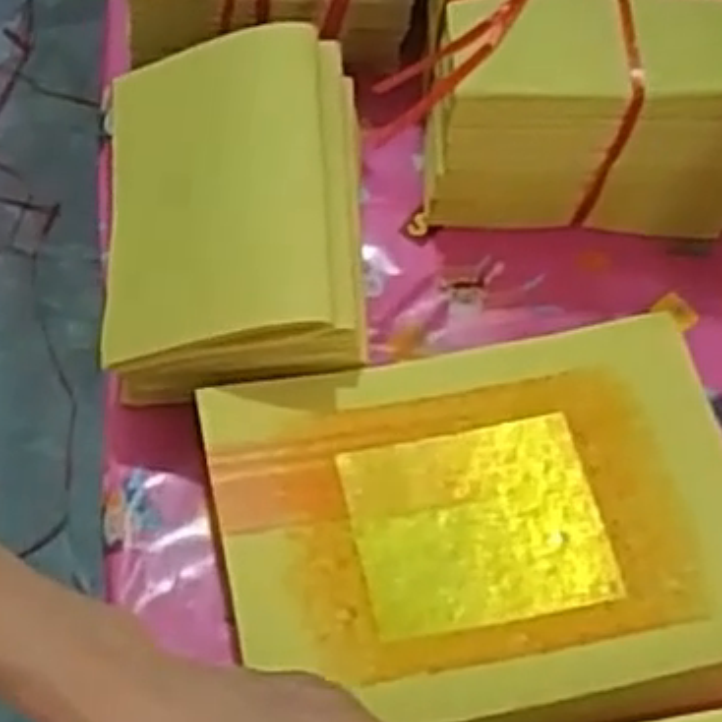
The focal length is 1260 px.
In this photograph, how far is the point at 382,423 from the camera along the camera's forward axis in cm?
58.6

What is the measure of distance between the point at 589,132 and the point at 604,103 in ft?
0.059

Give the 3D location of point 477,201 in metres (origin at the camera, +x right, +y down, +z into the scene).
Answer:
(0.061, -0.086, 0.676)

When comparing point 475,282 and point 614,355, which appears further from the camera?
point 475,282

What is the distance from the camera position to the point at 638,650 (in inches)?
21.51

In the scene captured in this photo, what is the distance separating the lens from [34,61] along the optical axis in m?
1.644

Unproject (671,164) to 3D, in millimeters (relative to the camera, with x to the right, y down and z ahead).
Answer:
(153, -99, 637)

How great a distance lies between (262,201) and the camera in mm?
678

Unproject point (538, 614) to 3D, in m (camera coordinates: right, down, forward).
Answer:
(0.073, 0.106, 0.553)

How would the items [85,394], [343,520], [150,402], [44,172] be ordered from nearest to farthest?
1. [343,520]
2. [150,402]
3. [85,394]
4. [44,172]

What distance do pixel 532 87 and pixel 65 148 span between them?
1.184 metres

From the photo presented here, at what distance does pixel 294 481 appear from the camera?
56.8 cm

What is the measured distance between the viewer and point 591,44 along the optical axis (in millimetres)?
601

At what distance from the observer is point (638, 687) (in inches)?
21.33

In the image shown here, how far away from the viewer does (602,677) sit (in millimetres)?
542

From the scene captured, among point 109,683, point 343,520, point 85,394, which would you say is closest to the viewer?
point 109,683

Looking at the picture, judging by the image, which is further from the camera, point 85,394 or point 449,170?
point 85,394

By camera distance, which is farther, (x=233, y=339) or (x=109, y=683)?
(x=233, y=339)

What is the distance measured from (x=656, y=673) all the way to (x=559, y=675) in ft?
0.129

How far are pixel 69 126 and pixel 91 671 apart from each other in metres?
1.369

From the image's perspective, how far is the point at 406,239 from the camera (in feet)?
2.284

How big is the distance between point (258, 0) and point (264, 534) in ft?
1.005

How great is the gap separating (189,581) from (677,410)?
24.4cm
